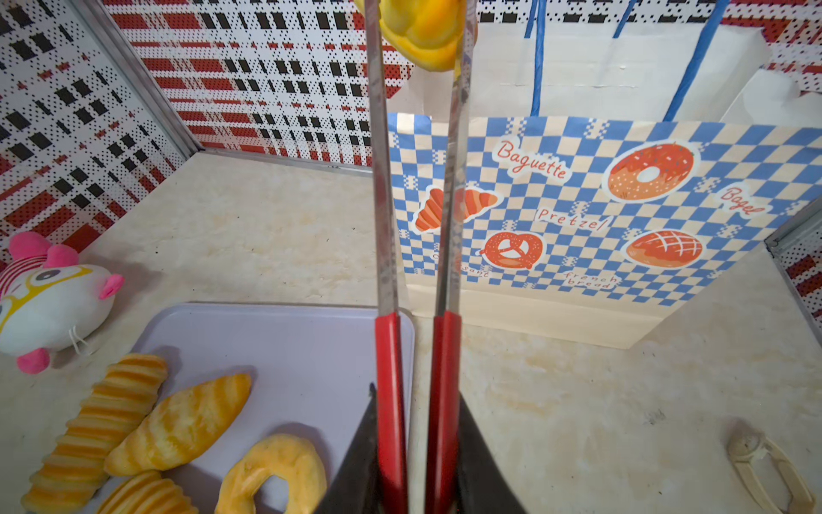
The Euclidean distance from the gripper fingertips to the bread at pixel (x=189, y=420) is 336mm.
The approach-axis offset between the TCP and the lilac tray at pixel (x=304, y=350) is 223mm.
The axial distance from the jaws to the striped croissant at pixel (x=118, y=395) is 162mm.
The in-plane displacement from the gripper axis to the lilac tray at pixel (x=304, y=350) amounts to 144mm to the left and 192mm down.
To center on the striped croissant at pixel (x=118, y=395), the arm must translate left.
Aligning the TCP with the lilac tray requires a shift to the left.
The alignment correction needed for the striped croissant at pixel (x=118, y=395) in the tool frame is 333mm to the left and 193mm down.
